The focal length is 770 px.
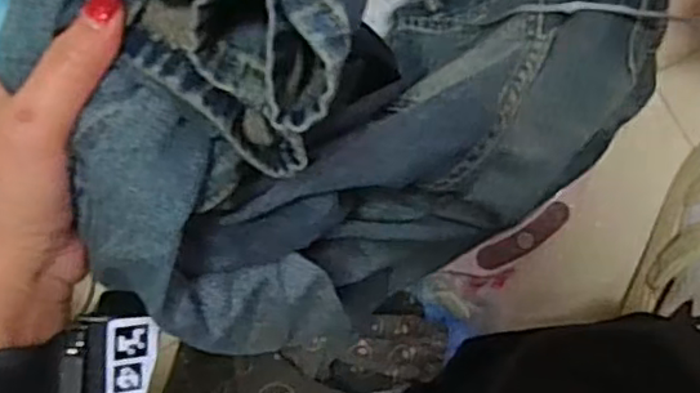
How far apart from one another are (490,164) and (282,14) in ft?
0.898

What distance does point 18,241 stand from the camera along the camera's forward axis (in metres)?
0.289

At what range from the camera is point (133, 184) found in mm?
291

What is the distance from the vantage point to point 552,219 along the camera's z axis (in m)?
0.609

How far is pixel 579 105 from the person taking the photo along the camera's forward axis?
0.529 metres

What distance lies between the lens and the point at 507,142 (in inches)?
19.42

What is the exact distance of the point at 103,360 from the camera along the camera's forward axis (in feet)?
1.058

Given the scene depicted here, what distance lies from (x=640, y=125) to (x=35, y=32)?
0.547 metres

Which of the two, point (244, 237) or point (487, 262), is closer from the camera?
point (244, 237)

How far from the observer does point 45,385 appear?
317 mm

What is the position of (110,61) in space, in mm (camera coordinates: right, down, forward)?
(-91, -51, 289)

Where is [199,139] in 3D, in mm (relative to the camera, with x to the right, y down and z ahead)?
(-59, -22, 302)

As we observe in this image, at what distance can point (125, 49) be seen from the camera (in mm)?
291

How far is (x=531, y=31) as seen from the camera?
0.536 metres

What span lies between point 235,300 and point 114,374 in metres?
0.066

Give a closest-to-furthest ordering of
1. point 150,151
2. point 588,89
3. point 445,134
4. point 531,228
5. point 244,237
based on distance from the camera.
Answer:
1. point 150,151
2. point 244,237
3. point 445,134
4. point 588,89
5. point 531,228

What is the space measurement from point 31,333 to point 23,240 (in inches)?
1.75

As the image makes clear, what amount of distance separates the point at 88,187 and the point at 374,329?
38.3 centimetres

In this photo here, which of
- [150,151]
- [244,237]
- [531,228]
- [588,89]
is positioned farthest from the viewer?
[531,228]

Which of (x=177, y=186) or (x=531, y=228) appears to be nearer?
(x=177, y=186)

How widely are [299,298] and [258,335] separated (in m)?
0.028

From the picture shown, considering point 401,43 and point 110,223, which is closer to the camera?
point 110,223

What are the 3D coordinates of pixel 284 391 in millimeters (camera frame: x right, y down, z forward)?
(-52, 155, 619)
